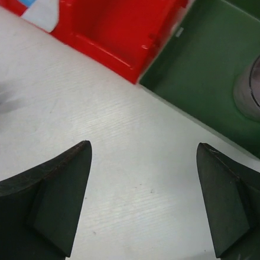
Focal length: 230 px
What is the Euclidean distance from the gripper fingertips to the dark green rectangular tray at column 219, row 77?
Looks like 233mm.
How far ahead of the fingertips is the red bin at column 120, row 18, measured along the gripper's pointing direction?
264mm along the approach axis.
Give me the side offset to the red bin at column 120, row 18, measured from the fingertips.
Approximately 39mm to the left.
